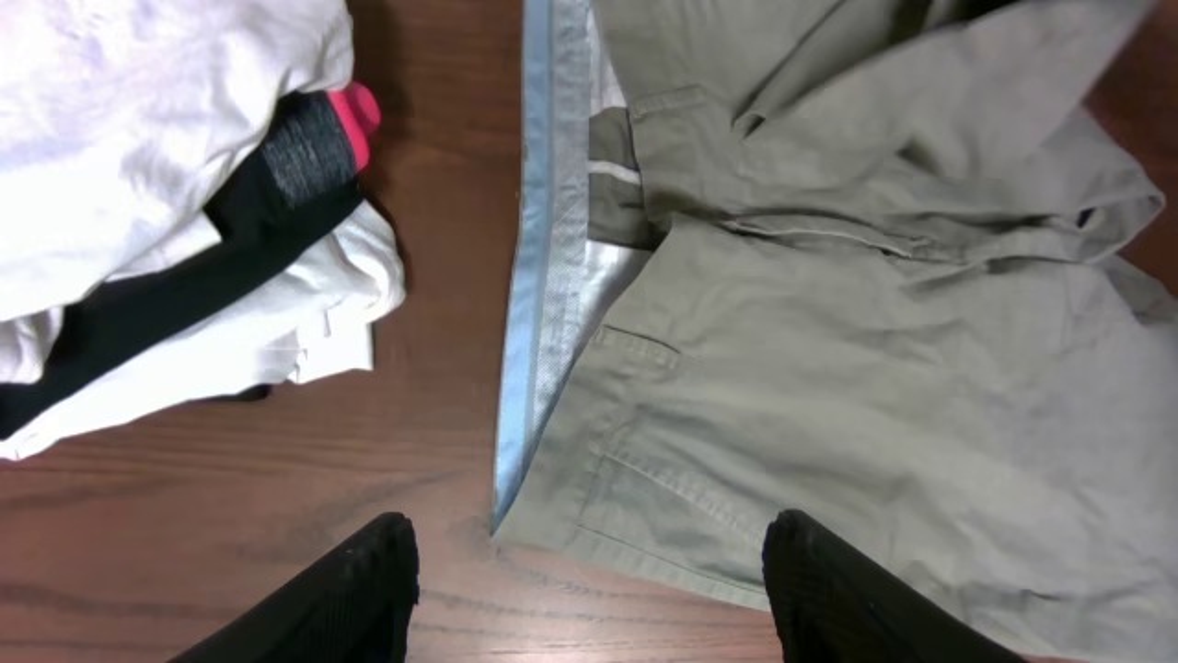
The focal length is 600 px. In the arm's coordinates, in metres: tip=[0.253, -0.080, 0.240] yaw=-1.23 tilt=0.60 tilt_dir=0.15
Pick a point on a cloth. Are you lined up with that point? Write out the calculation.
Cloth: at (880, 356)
Going straight down, the gripper lands at: (535, 445)
Gap right in the image: about 0.215 m
Gap up in the image: about 0.056 m
Image right, in the arm's axes = (cos(yaw), sin(yaw)) = (cos(-1.23), sin(-1.23)) = (0.334, -0.942)
Image up, in the arm's axes = (-sin(yaw), cos(yaw)) = (0.942, 0.334)
Move = gap right * image right + gap up * image up = 0.215 * (0.334, -0.942) + 0.056 * (0.942, 0.334) = (0.125, -0.184) m
Goal = tip + move = (0.253, -0.080) + (0.125, -0.184) = (0.378, -0.264) m
Distance to move = sqrt(0.125^2 + (-0.184)^2) = 0.222 m
Lined up (within 0.02 m)? 0.222 >= 0.02, so no
